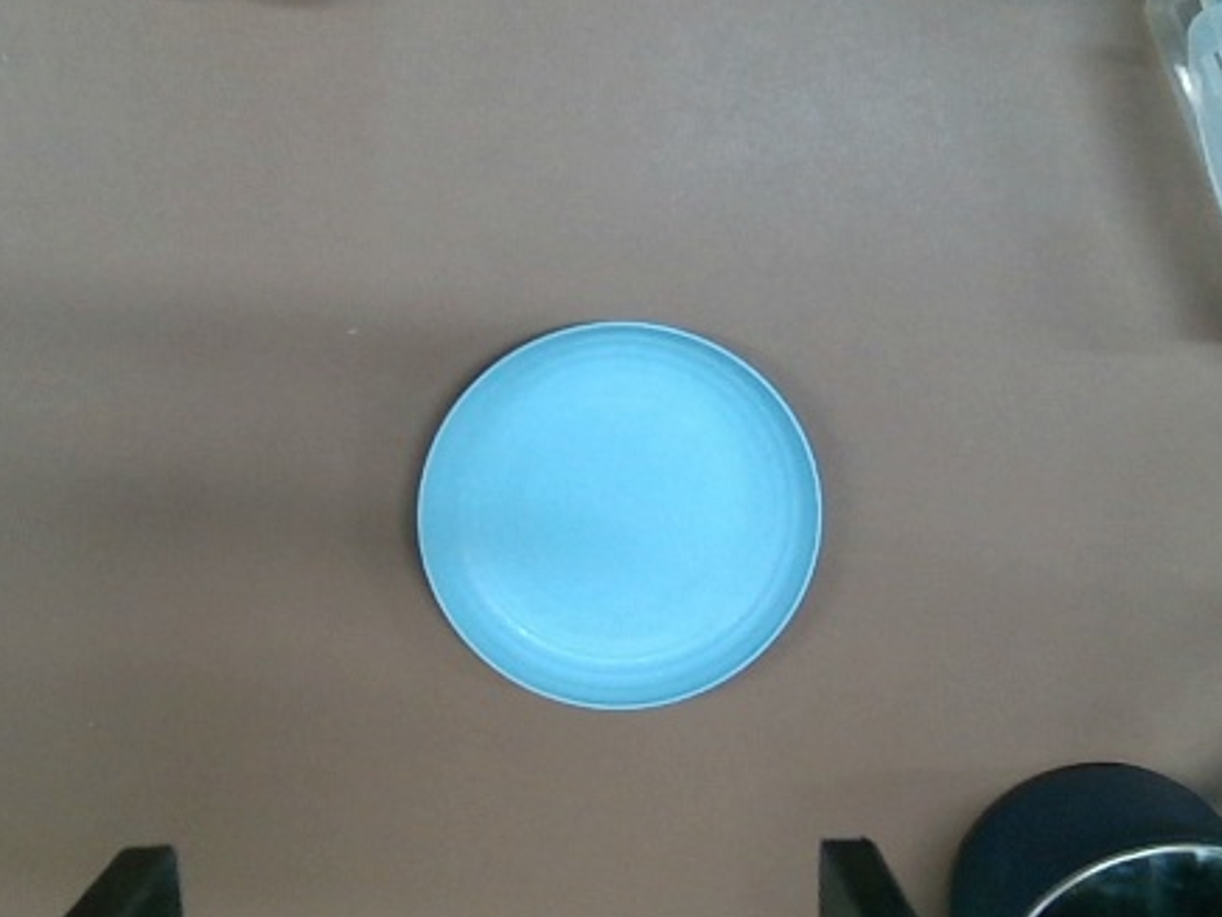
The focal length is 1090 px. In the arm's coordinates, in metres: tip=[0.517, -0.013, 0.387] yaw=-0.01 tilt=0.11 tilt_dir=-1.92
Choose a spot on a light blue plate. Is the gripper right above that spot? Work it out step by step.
Light blue plate: at (620, 478)
Going straight down, the gripper lands at: (575, 408)
Offset right in the image ≈ 0.022 m
Offset up in the image ≈ -0.036 m
Image right, in the arm's axes = (cos(yaw), sin(yaw)) = (cos(-0.01), sin(-0.01)) = (1.000, -0.010)
Image up, in the arm's axes = (-sin(yaw), cos(yaw)) = (0.010, 1.000)
Move = offset right × image right + offset up × image up = 0.022 × (1.000, -0.010) + (-0.036) × (0.010, 1.000) = (0.022, -0.036) m
Target = tip + move = (0.517, -0.013) + (0.022, -0.036) = (0.539, -0.049) m
Length of the move = √(0.022² + (-0.036)²) = 0.042 m
Lined up (within 0.02 m)? 0.042 ≥ 0.02, so no
